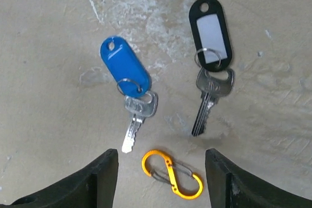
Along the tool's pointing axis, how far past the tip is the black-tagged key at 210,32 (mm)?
Around 68mm
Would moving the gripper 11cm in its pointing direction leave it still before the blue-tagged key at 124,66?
No
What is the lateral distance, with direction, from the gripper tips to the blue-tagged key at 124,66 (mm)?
Left by 27mm
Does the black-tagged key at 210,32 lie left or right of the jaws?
Right
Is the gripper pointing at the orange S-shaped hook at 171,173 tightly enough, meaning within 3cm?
No
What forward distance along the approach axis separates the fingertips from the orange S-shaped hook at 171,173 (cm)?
Around 0.9cm
